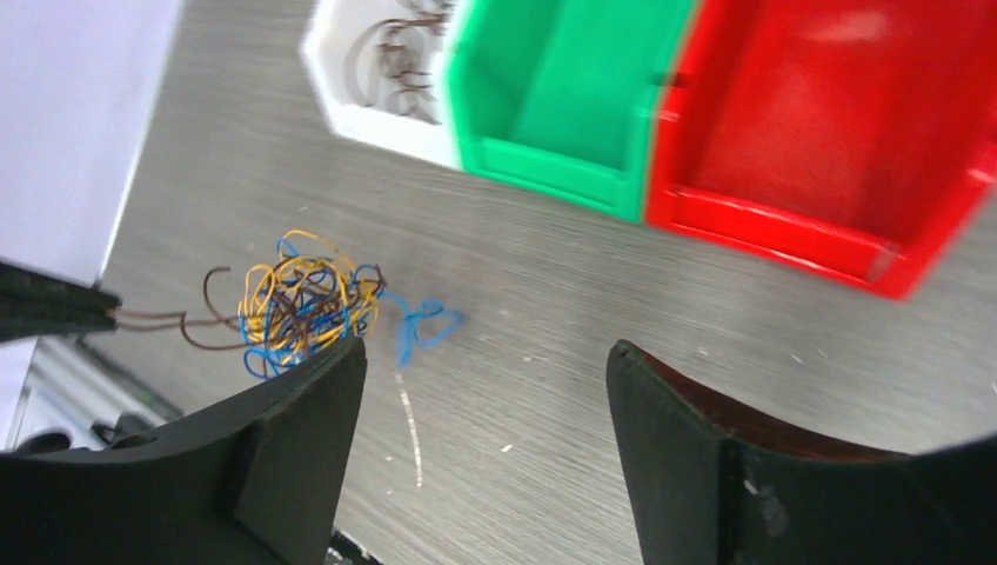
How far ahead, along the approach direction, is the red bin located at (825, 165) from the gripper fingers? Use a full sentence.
The along-axis distance from the fingertips to the red bin located at (825, 165) works out to 13.3 cm.
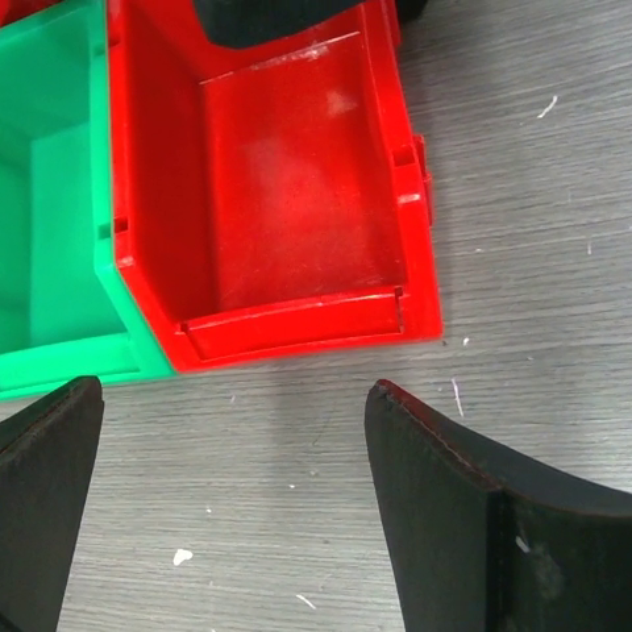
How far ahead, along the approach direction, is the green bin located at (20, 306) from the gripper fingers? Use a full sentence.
The along-axis distance from the fingertips to the green bin located at (20, 306) works out to 14.1 cm.
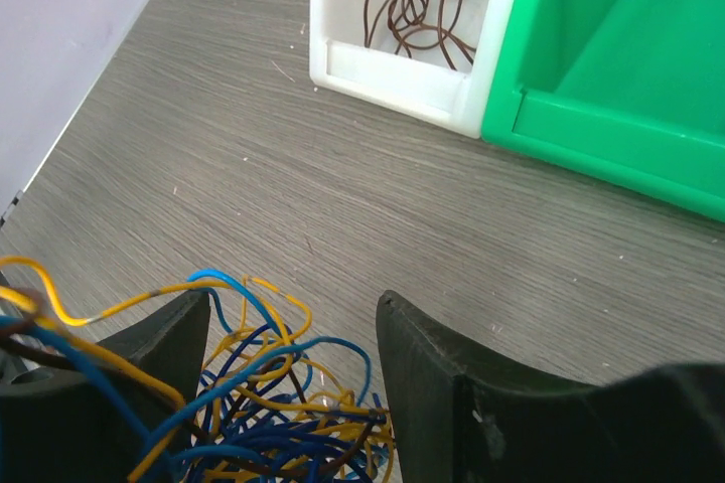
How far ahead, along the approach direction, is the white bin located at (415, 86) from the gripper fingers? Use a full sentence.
The along-axis distance from the fingertips to the white bin located at (415, 86) works out to 13.2 cm.
